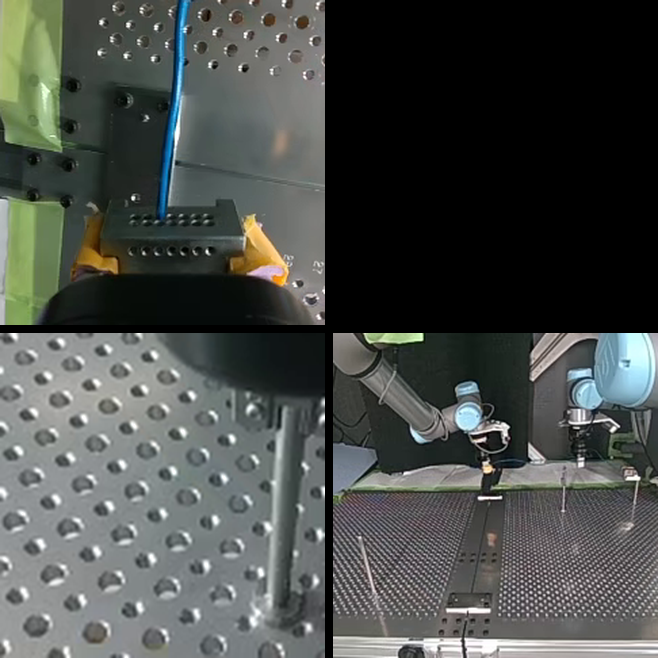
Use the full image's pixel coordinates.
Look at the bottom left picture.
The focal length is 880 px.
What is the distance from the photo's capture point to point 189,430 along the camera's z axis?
1.188 ft

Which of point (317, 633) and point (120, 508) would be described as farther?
point (120, 508)

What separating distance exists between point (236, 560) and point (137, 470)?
56mm

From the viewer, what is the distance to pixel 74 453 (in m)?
0.359

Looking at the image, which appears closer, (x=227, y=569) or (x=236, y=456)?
(x=227, y=569)

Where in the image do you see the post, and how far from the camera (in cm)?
[285,522], 26.7 cm

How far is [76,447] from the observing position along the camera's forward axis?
36.0 cm

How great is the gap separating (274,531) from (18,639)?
0.099m

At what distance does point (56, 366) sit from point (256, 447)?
0.307 feet

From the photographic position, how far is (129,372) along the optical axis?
38.2 centimetres

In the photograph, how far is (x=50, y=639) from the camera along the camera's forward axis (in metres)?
0.314

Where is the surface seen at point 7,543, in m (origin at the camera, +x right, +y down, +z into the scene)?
(-0.055, 0.017, 0.337)

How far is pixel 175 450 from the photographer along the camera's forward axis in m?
0.357

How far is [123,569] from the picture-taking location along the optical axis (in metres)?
0.327

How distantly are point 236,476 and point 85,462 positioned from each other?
59 millimetres

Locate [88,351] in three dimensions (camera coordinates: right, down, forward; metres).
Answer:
(-0.031, -0.062, 0.389)

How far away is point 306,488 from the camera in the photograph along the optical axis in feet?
1.123

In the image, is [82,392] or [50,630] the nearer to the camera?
[50,630]
